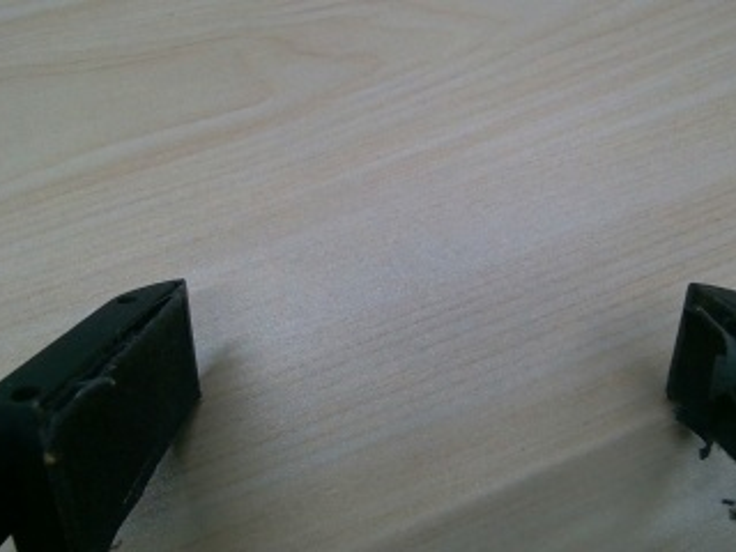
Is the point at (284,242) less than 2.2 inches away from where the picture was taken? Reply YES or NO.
NO
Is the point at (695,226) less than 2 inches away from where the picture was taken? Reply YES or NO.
NO
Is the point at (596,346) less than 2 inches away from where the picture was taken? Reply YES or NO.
NO
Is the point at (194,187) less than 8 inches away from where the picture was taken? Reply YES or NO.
YES
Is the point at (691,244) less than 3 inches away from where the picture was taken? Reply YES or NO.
NO
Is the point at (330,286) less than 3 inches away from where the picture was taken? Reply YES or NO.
NO
